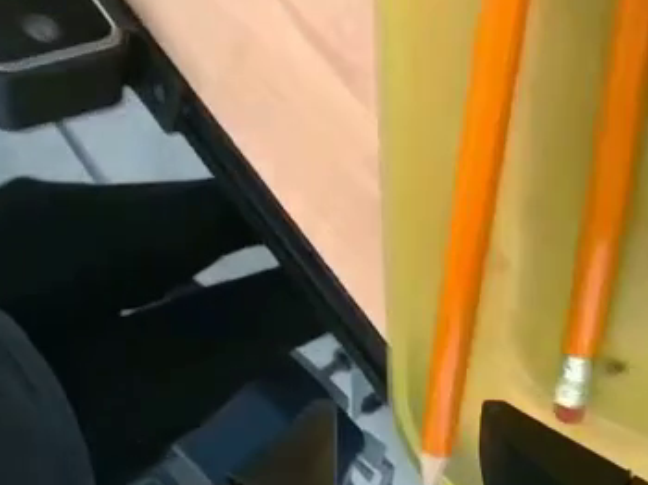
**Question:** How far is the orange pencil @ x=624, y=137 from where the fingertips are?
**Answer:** 6.2 centimeters

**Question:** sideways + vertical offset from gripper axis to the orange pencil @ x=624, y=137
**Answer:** right 3.6 centimeters; up 4.9 centimeters

